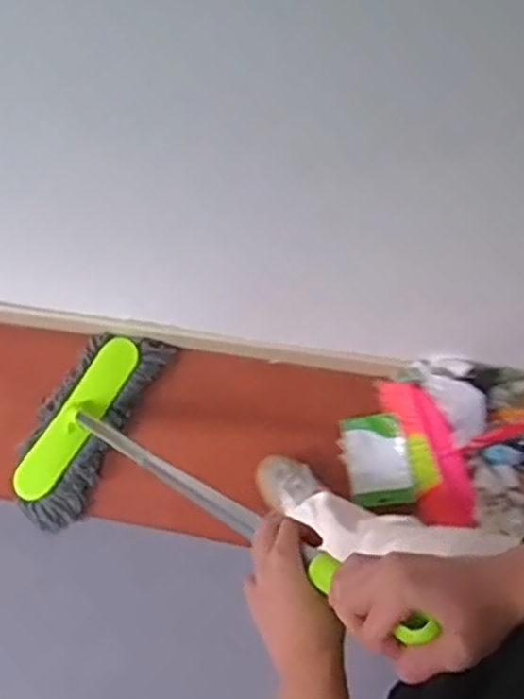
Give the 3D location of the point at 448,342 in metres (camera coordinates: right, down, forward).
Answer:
(0.362, -0.017, 1.412)

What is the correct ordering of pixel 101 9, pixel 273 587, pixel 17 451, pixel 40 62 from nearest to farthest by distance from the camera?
1. pixel 273 587
2. pixel 101 9
3. pixel 40 62
4. pixel 17 451

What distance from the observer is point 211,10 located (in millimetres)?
985

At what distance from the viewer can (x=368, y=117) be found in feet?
3.310

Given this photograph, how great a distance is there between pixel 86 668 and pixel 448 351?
995 mm

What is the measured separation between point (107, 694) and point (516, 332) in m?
1.114

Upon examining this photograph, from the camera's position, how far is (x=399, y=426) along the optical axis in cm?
147.9

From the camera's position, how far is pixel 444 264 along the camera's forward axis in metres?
1.201

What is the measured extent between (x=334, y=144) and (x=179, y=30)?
0.958ft

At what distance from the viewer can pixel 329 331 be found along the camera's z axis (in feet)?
4.846

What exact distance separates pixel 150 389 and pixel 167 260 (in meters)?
0.274

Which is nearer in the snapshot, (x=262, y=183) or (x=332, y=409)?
(x=262, y=183)

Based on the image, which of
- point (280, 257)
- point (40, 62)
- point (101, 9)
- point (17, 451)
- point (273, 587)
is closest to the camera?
point (273, 587)

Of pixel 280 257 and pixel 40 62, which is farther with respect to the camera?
pixel 280 257

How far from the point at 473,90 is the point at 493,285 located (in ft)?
1.366

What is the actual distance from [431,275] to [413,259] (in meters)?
0.046

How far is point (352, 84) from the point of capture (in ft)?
3.195

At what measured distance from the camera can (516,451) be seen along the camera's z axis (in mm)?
1441

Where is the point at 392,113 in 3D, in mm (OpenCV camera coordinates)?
(184, -331, 982)

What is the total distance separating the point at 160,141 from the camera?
122.8cm

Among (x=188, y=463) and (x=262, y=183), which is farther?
(x=188, y=463)

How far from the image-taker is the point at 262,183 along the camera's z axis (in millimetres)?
1228

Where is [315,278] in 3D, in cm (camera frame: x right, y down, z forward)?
(10.2, -13.7, 136.6)
